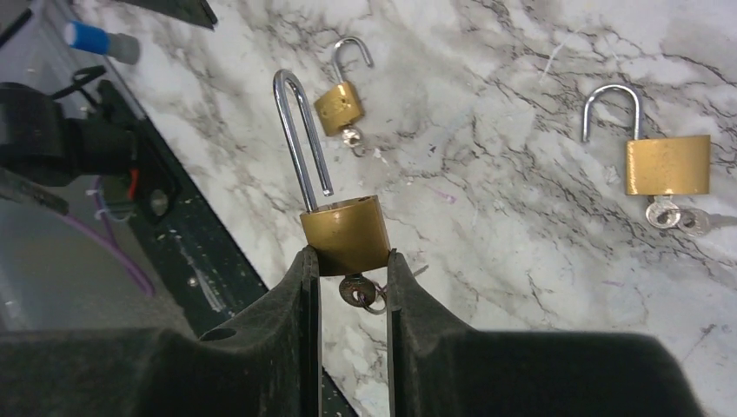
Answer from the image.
Question: I wonder if the spot at pixel (81, 211) is further away from the camera than the spot at pixel (309, 76).
a) Yes
b) No
Answer: a

Question: Distance of the spot at pixel (112, 122) from the lens?
a) 18.4 inches
b) 9.1 inches
Answer: a

Question: What's the depth of the spot at pixel (16, 248) in this frame?
a) 36.6 inches
b) 25.8 inches
c) 12.8 inches
d) 18.2 inches
Answer: b

Question: What distance is there between the spot at pixel (583, 326) and the spot at pixel (309, 76)?
a) 11.1 inches
b) 6.0 inches
Answer: a

